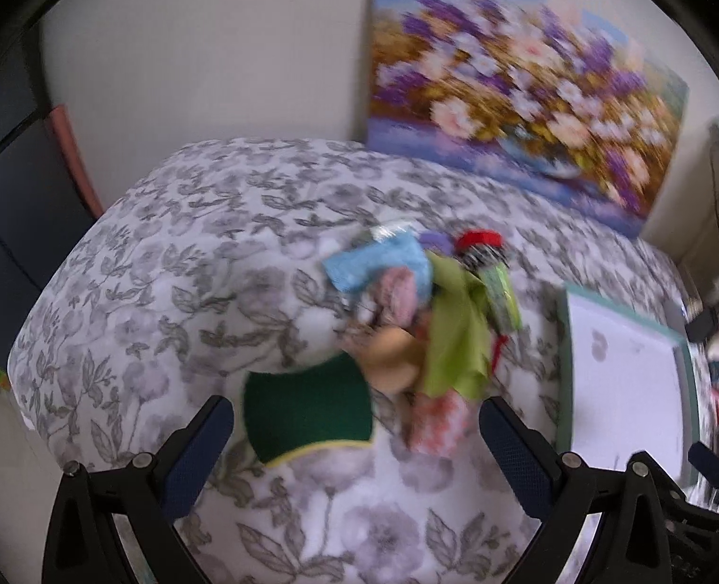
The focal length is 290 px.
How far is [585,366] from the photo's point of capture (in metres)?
0.24

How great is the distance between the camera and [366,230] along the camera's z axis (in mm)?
356

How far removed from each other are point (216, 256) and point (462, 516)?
37.9cm

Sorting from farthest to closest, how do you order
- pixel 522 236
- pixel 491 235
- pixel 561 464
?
pixel 522 236 → pixel 491 235 → pixel 561 464

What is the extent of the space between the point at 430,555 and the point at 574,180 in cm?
57.6

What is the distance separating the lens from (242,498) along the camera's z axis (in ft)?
0.57

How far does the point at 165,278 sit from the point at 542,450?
39.5cm

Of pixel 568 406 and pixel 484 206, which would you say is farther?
pixel 484 206

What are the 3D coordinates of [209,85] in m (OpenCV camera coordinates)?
(-0.352, -0.506, 0.499)

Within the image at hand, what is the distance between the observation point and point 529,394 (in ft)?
0.75

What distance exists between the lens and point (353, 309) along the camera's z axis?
28.5cm

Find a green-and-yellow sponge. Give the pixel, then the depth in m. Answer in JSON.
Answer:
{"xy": [308, 407], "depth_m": 0.191}

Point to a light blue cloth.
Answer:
[379,265]

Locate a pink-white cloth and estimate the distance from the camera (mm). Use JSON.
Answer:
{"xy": [441, 426], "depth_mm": 171}

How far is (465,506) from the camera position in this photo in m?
0.17

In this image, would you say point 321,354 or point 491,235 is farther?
point 491,235

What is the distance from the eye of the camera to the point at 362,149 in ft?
1.64

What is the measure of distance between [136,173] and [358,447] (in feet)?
3.70

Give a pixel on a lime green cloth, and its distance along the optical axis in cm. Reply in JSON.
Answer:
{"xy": [455, 331], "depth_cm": 18.0}

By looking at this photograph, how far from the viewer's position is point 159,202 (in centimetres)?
42.4

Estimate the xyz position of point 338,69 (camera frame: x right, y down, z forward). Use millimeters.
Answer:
(-37, -433, 442)
